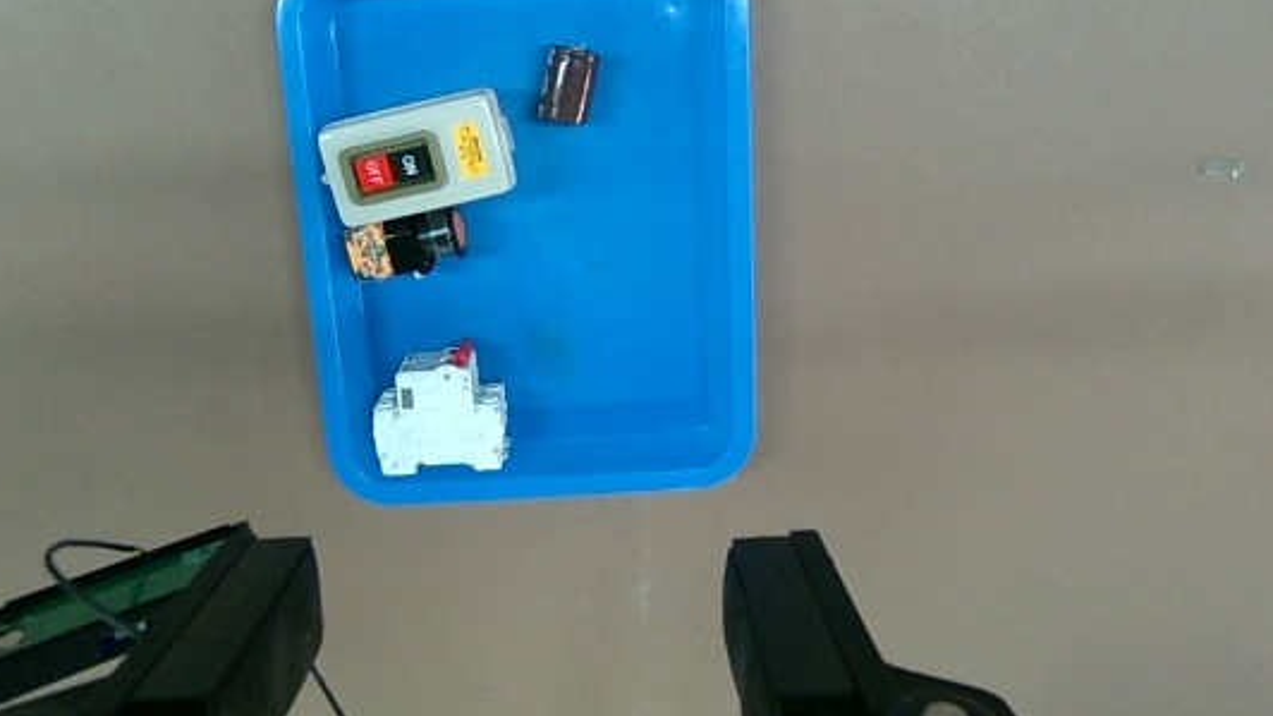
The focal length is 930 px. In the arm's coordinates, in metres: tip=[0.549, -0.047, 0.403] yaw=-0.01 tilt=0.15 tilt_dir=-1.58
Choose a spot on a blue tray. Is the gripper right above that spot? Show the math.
Blue tray: pixel (604, 283)
Going straight down, the gripper lands at: (564, 173)
Gap right in the picture: about 0.024 m
Gap up in the picture: about -0.070 m
Picture right, in the arm's axes = (cos(yaw), sin(yaw)) = (cos(-0.01), sin(-0.01)) = (1.000, -0.010)
Picture up, in the arm's axes = (-sin(yaw), cos(yaw)) = (0.010, 1.000)
Move = gap right * picture right + gap up * picture up = 0.024 * (1.000, -0.010) + (-0.070) * (0.010, 1.000) = (0.023, -0.070) m
New position = tip + move = (0.549, -0.047) + (0.023, -0.070) = (0.572, -0.117) m
Length of the move = sqrt(0.023^2 + (-0.070)^2) = 0.074 m
Lined up (within 0.02 m)? 0.074 >= 0.02, so no
